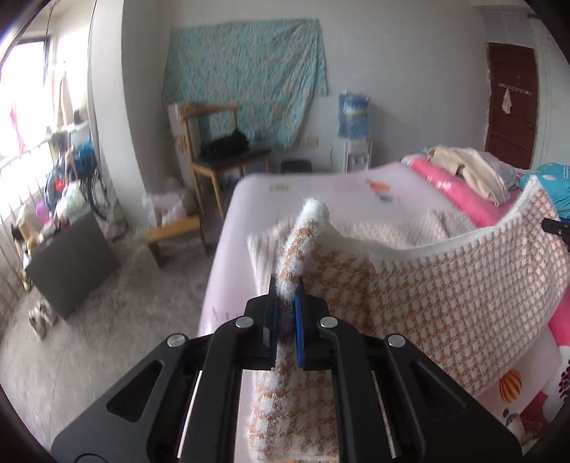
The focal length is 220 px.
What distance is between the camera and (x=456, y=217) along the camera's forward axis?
0.37 m

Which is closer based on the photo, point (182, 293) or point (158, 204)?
point (182, 293)

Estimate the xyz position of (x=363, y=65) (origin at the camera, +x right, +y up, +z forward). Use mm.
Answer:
(672, 1404, 1431)

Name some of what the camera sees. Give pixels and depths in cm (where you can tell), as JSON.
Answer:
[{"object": "wooden chair", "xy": [221, 160], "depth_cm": 112.1}, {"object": "low stool", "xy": [174, 231], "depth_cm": 96.8}, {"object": "dark box", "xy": [71, 263]}, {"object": "pale pink mattress", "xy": [320, 185], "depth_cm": 61.2}]

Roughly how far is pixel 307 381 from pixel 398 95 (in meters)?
2.25

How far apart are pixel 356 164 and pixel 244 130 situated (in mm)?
971

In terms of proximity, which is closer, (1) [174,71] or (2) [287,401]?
(2) [287,401]

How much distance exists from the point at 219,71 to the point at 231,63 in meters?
0.12

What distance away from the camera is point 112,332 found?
66.4 cm

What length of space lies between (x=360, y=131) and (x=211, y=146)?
117.3 centimetres

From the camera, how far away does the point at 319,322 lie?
0.254 feet

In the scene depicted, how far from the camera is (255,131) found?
1.67m

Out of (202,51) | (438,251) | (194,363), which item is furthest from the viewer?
(202,51)

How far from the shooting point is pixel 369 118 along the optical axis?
1.71m

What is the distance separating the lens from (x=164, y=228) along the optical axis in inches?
38.95

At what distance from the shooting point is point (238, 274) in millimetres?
334

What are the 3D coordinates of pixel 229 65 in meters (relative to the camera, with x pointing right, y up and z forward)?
(-0.445, 1.280, 1.346)

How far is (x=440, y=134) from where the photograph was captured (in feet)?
5.92
